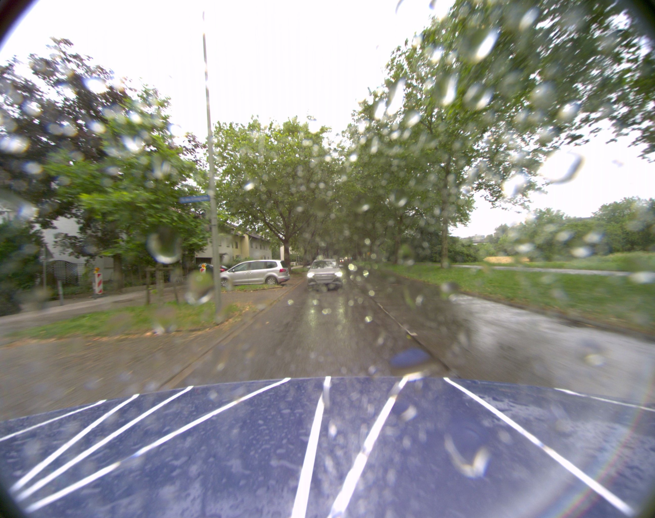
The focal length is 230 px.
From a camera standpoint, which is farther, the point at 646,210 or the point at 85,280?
the point at 646,210

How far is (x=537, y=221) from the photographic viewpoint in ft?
211

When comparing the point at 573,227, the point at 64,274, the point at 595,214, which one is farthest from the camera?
the point at 595,214

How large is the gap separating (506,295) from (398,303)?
3764 mm

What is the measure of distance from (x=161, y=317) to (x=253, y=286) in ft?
22.4

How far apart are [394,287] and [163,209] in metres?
10.7

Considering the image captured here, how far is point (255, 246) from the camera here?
157 ft

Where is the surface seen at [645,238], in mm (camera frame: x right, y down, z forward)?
(60025, -4461, 43659)

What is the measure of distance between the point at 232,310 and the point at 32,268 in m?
14.0

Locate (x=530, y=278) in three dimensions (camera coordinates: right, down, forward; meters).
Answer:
(9.26, 0.79, 10.56)

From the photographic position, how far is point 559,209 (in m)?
59.6

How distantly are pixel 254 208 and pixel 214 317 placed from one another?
701 inches

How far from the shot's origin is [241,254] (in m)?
43.9

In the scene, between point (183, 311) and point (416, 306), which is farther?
point (416, 306)

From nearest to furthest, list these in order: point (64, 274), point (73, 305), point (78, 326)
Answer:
point (78, 326) < point (73, 305) < point (64, 274)

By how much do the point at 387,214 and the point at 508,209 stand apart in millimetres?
12640

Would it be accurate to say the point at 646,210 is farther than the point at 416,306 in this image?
Yes

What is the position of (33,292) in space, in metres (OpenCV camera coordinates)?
(-16.23, 1.67, 12.63)

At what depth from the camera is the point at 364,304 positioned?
8.47 m

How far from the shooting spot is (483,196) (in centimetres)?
1684

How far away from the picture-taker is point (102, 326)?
590 cm

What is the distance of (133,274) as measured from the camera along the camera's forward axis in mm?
13860

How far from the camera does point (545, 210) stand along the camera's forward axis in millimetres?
61145
